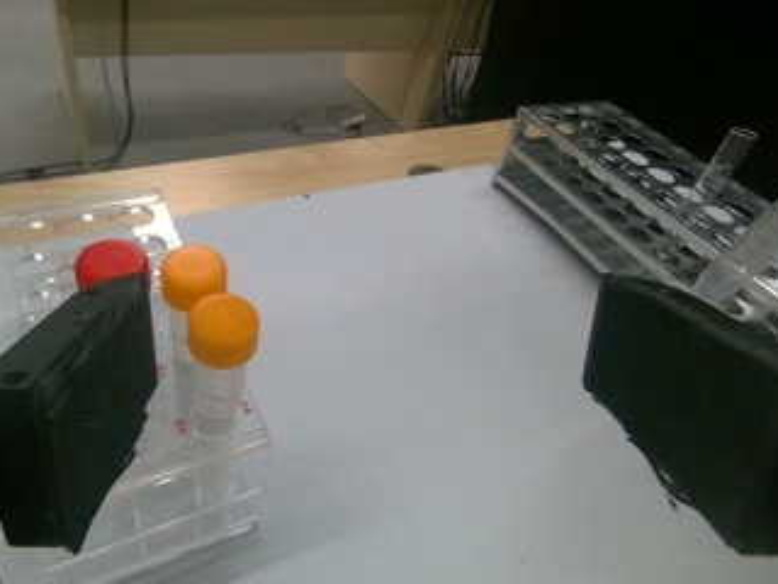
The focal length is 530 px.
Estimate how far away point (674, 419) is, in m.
0.08
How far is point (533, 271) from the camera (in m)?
0.39
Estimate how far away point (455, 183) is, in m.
0.46
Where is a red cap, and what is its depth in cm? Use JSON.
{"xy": [113, 259], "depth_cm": 15.3}
